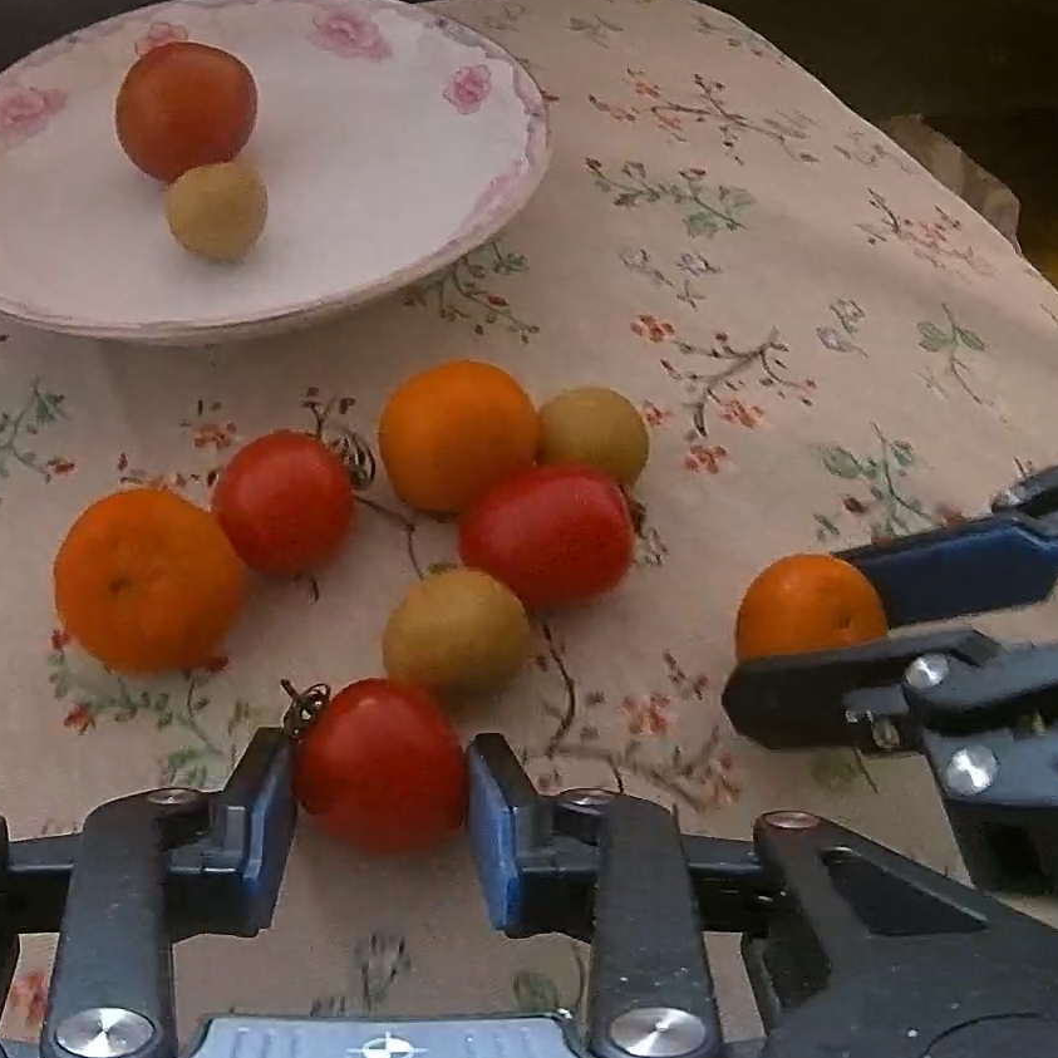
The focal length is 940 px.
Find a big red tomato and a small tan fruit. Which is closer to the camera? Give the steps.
Big red tomato: at (378, 781), depth: about 14.5 cm
Small tan fruit: at (217, 210), depth: about 23.6 cm
Compare the depths: 14.5 < 23.6
Closer to the camera: big red tomato
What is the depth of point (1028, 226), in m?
0.725
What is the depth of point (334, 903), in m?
0.161
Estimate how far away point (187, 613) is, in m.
0.171
